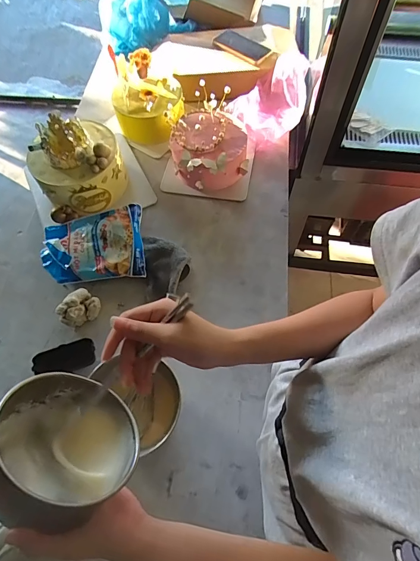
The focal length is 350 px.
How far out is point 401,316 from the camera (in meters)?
0.271

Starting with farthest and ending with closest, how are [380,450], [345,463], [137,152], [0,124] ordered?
[0,124] → [137,152] → [345,463] → [380,450]

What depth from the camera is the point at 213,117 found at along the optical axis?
2.653ft

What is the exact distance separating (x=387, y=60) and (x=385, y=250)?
1313mm

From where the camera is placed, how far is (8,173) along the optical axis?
5.806 ft

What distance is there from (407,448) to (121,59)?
92.6 centimetres

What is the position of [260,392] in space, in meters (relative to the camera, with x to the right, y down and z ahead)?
(0.090, 0.199, 0.621)

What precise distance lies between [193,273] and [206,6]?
2.873 feet

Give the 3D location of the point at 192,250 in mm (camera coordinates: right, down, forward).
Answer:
(-38, -65, 757)

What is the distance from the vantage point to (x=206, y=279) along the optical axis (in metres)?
0.723

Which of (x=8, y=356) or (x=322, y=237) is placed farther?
(x=322, y=237)

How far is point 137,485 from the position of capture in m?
0.556

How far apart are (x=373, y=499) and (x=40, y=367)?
571 millimetres

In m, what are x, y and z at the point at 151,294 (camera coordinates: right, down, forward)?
(-0.118, 0.028, 0.706)

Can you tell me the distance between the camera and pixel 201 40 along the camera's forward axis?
3.302ft

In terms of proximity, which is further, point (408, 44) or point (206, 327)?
point (408, 44)

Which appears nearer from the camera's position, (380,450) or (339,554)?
(380,450)

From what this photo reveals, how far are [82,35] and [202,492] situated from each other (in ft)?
9.176

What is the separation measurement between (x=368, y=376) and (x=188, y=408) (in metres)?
0.402

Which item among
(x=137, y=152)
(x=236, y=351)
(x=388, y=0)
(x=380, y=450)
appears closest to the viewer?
(x=380, y=450)

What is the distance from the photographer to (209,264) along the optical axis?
74.0 centimetres

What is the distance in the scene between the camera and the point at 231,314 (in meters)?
0.698

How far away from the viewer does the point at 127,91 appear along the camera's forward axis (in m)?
0.874
